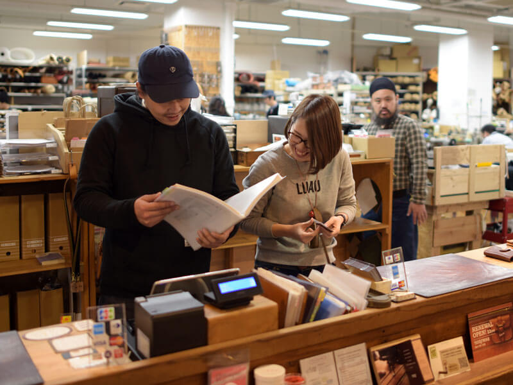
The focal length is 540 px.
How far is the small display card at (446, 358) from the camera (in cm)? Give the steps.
Endpoints: (429, 363), (466, 352)
Physical size: about 13.9 cm
Apparent size = sqrt((466 - 429)^2 + (363 - 352)^2) = 39 px
Depth = focal length * physical size / apparent size = 540 * 13.9 / 39 = 192.5 cm
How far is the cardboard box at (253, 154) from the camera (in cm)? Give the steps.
Endpoints: (236, 153), (269, 143)
Physical size: about 23.4 cm
Apparent size = sqrt((269 - 236)^2 + (153 - 143)^2) = 34 px
Depth = focal length * physical size / apparent size = 540 * 23.4 / 34 = 371.6 cm
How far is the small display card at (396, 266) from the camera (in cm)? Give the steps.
Endpoints: (391, 249), (397, 290)
Physical size: about 15.2 cm
Apparent size = sqrt((397 - 391)^2 + (290 - 249)^2) = 41 px
Depth = focal length * physical size / apparent size = 540 * 15.2 / 41 = 200.2 cm
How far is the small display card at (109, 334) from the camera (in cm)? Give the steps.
Endpoints: (105, 305), (111, 364)
Physical size: about 15.0 cm
Apparent size = sqrt((111 - 105)^2 + (364 - 305)^2) = 59 px
Depth = focal length * physical size / apparent size = 540 * 15.0 / 59 = 137.3 cm
